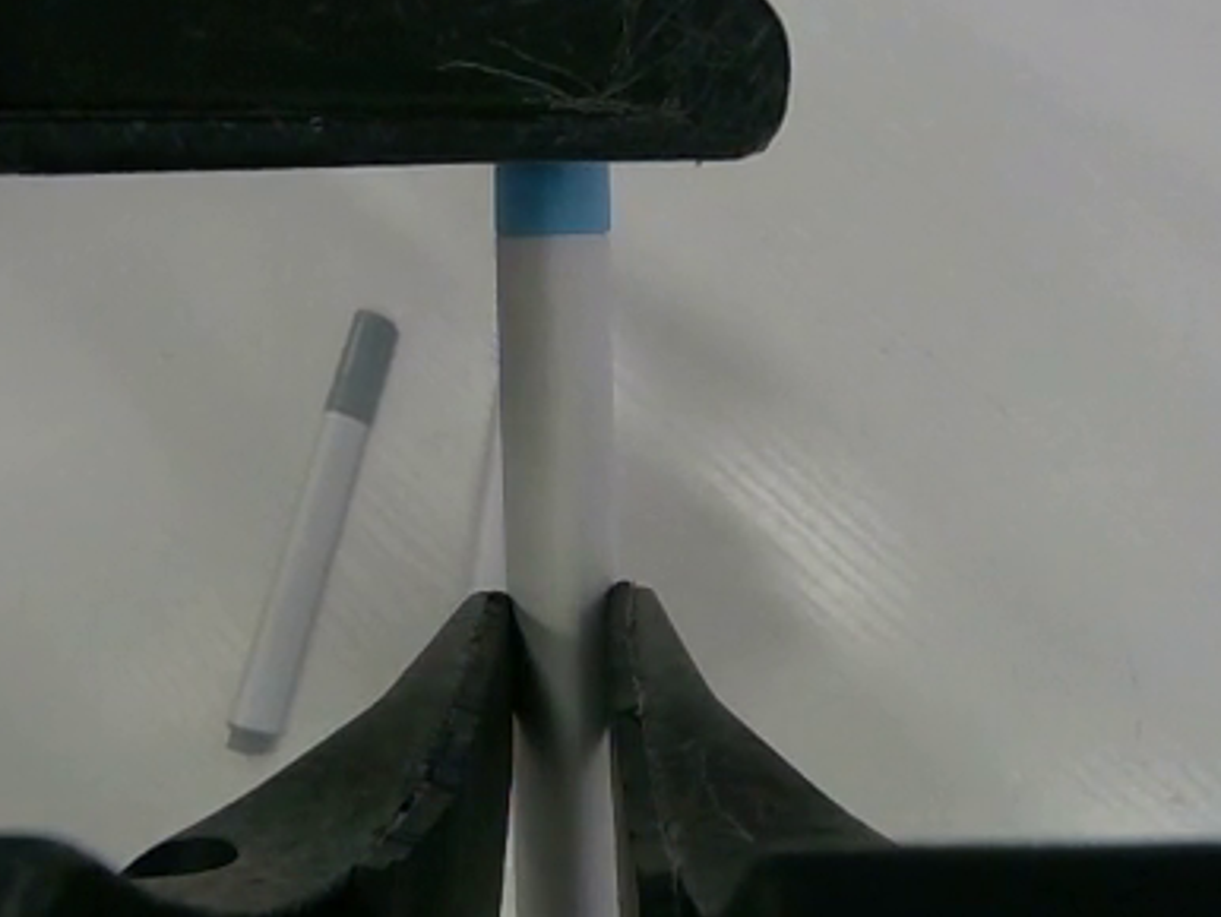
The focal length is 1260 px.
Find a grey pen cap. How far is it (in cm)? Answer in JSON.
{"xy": [371, 336], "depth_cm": 34.4}
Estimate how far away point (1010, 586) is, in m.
0.31
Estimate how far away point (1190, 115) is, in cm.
32.7
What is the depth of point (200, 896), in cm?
6.4
